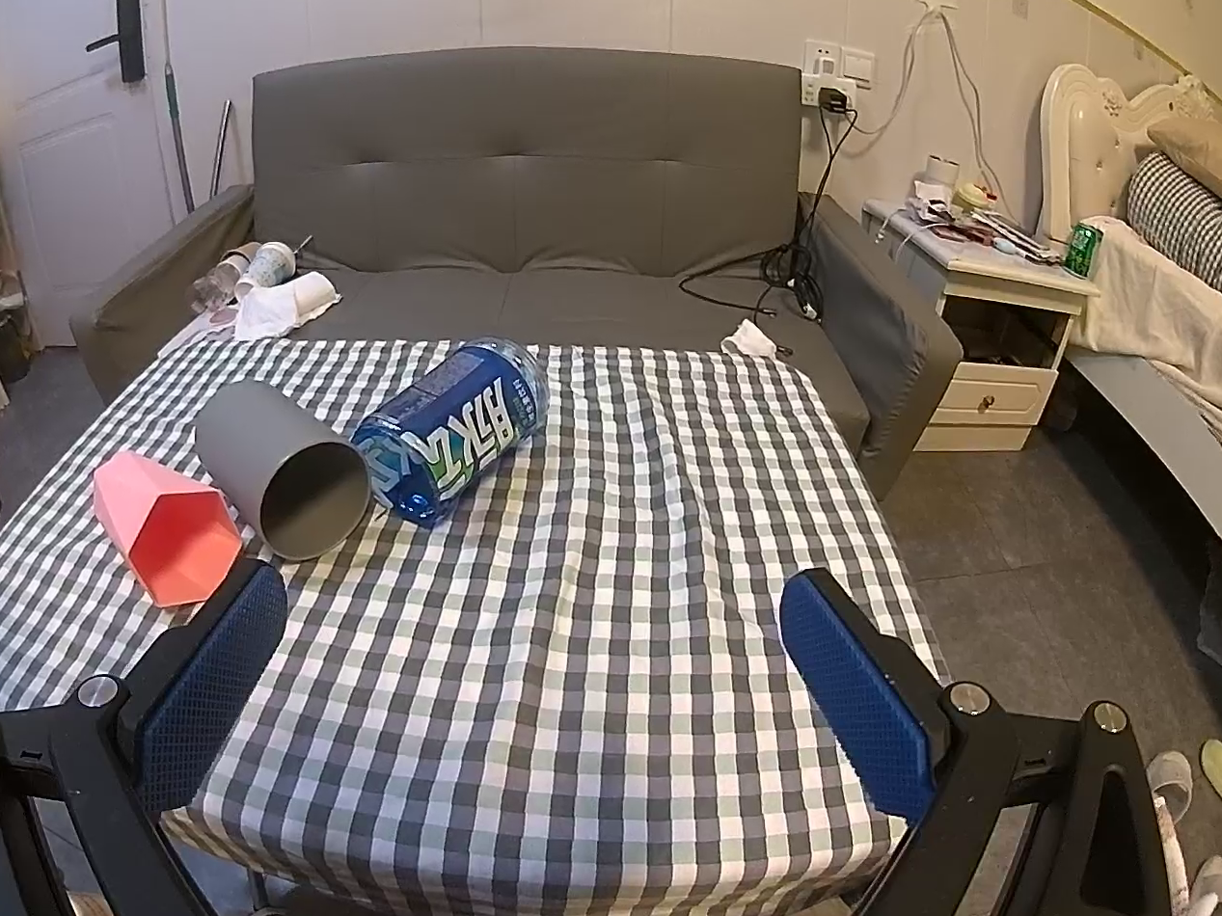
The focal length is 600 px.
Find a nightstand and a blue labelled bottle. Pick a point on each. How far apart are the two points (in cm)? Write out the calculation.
Nightstand: pixel (989, 288), depth ≈ 88.8 cm
Blue labelled bottle: pixel (442, 432), depth ≈ 30.1 cm
Gap across the image ≈ 94.6 cm
Depth gap = 88.8 − 30.1 = 58.7 cm
Straight-line distance = √(gap across the image² + depth gap²) = √(94.6² + 58.7²) = 111.3 cm
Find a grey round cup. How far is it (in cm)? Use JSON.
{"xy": [282, 459], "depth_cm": 26.8}
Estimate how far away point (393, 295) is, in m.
1.084
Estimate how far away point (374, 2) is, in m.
1.049
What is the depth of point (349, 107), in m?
1.095
